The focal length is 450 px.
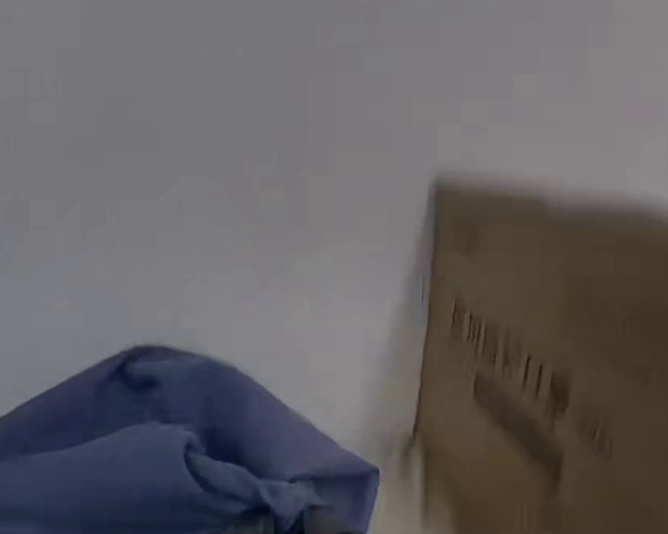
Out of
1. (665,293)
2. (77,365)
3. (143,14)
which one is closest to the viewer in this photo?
(665,293)

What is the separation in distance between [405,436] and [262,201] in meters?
0.512

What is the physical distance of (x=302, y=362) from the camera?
2.459ft

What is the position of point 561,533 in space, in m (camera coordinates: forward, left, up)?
(0.394, -0.257, -0.277)

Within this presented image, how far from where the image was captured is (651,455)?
29.9cm

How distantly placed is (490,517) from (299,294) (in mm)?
446

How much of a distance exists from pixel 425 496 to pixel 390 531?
10.2 cm

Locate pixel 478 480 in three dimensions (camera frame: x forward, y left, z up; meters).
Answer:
(0.583, -0.216, -0.300)

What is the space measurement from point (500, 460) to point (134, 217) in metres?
0.622

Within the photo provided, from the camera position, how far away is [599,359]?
378 mm

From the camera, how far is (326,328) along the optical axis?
747 mm

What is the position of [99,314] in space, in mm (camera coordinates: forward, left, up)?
(647, 370, -69)

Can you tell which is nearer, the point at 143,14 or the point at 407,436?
the point at 143,14

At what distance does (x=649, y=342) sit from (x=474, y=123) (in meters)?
0.502

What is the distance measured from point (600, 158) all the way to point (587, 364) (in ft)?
1.883

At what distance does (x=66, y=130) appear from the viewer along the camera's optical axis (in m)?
0.576

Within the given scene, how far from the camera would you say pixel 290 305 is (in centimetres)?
72.3

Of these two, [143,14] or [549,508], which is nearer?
[549,508]

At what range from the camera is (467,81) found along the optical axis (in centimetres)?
70.4

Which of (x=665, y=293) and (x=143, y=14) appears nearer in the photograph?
(x=665, y=293)

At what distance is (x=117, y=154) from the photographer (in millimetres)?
605

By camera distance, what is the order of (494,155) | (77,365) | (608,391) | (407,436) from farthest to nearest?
(407,436)
(494,155)
(77,365)
(608,391)

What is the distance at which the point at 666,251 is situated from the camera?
30.4 centimetres
